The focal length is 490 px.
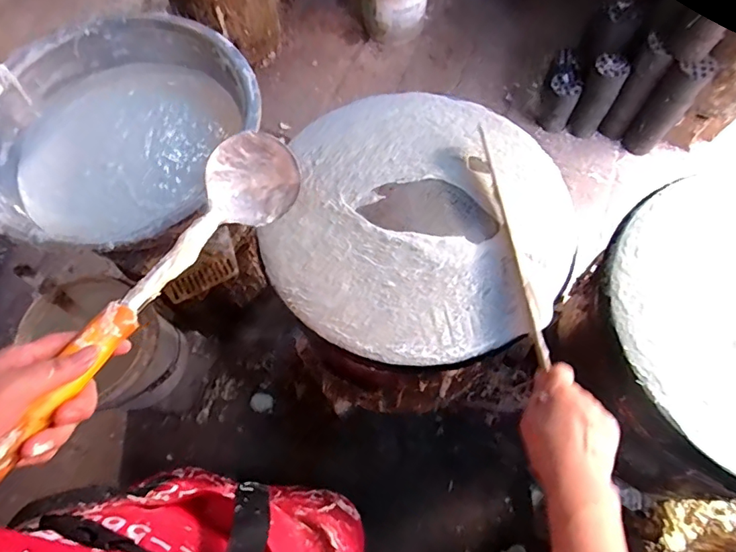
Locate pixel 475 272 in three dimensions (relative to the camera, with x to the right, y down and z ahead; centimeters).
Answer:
(12.1, -0.3, 55.7)

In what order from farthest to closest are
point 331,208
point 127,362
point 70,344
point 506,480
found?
point 506,480, point 127,362, point 331,208, point 70,344

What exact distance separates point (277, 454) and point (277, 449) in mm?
15

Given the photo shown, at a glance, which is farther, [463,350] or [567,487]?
[463,350]

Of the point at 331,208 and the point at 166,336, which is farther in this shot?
the point at 166,336

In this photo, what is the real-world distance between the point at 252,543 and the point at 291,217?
0.354 metres

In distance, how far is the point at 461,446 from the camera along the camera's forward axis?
1306 millimetres

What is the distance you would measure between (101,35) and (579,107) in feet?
4.565

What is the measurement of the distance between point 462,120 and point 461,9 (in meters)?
1.704

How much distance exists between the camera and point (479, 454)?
127.3 cm

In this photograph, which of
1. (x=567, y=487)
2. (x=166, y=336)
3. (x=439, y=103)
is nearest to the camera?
(x=567, y=487)

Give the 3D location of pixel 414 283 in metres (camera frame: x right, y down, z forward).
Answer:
(0.052, 0.008, 0.554)

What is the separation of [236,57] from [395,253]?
606 mm

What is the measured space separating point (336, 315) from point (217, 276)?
1.454 feet

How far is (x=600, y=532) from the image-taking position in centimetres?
38.4

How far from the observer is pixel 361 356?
53.6 centimetres

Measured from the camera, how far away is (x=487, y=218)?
0.579 metres

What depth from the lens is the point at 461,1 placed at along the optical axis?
2.084 metres

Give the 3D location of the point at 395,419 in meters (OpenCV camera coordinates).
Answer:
(0.079, 0.405, 1.391)

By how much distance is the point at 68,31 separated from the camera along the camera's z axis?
961 mm

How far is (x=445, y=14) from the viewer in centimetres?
203.2

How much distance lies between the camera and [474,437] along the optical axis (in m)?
1.291

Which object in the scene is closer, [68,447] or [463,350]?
[463,350]
